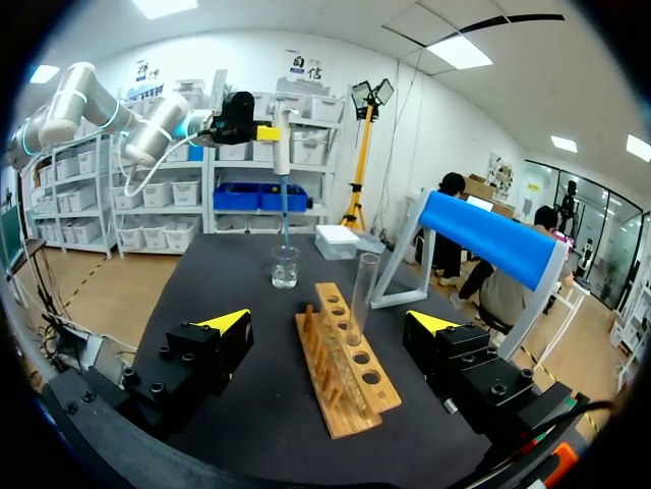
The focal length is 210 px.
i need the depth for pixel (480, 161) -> ~3.06 meters
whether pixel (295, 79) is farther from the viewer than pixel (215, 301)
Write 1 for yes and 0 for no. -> 1
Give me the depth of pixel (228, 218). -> ~2.02 meters
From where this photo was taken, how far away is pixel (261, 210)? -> ~1.82 meters
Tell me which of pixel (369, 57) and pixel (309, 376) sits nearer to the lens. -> pixel (309, 376)
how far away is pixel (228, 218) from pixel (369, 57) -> ~2.57 meters
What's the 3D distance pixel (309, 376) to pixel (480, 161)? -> ~4.27 meters
